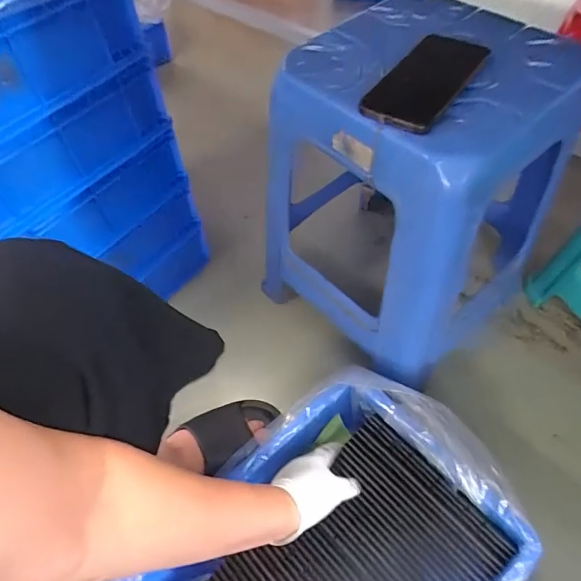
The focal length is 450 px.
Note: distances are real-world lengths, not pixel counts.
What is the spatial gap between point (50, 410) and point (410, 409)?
0.432 metres

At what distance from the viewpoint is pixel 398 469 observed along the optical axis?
22.40 inches

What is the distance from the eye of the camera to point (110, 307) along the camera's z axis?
0.323 m

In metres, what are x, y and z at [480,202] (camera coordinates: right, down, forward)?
(0.204, -0.094, 0.474)

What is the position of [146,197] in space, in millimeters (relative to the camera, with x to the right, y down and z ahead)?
(-216, -140, 682)

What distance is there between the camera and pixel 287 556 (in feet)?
1.726

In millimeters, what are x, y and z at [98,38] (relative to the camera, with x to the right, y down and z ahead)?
(-217, -285, 520)

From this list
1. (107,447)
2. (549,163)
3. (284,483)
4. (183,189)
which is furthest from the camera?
(183,189)

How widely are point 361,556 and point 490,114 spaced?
1.680ft

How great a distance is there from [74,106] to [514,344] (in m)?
0.742

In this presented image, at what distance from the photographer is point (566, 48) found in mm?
465

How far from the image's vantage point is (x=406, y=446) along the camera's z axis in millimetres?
580

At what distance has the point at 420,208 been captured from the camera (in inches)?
18.45

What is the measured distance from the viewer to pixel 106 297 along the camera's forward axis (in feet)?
1.054

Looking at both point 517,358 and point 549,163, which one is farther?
point 517,358

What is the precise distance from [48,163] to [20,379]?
342mm

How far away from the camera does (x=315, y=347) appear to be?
793mm

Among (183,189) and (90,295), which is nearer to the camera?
(90,295)

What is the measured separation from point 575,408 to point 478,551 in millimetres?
344

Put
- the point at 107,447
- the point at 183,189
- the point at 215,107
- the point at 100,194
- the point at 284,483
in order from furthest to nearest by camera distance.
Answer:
the point at 215,107, the point at 183,189, the point at 100,194, the point at 284,483, the point at 107,447

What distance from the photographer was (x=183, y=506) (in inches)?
13.27

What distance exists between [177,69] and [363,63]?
107.3 centimetres

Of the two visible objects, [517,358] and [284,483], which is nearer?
[284,483]
